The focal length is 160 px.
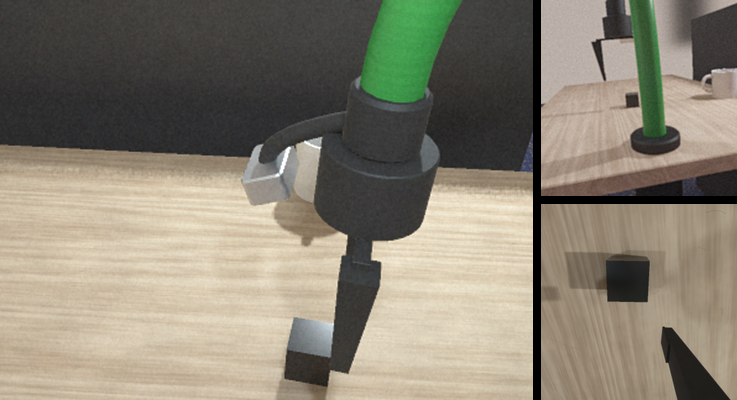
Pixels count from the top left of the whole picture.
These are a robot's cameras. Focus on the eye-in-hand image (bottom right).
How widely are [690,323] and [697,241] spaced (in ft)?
0.338

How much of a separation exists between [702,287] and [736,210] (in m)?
0.086

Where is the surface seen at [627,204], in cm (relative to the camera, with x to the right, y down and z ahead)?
(-1.2, -10.1, 16.9)

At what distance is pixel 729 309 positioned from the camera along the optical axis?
8.50 inches

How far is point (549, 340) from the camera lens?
0.226 m

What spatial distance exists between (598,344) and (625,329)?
46 mm

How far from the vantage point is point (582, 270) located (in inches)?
7.56

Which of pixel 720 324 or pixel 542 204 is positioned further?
pixel 720 324

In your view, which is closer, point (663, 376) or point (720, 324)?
point (720, 324)

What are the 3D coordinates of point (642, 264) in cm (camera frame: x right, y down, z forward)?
(0.3, -3.4, 15.2)

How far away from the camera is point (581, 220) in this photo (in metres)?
0.173

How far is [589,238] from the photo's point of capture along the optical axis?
0.180m

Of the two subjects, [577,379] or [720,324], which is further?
[577,379]

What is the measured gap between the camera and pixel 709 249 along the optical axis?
18.8 centimetres

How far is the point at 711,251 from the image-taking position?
0.621 feet

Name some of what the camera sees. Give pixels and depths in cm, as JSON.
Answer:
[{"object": "block", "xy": [627, 278], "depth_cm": 15.6}]

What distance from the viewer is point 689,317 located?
0.718ft

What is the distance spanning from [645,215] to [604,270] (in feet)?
0.241
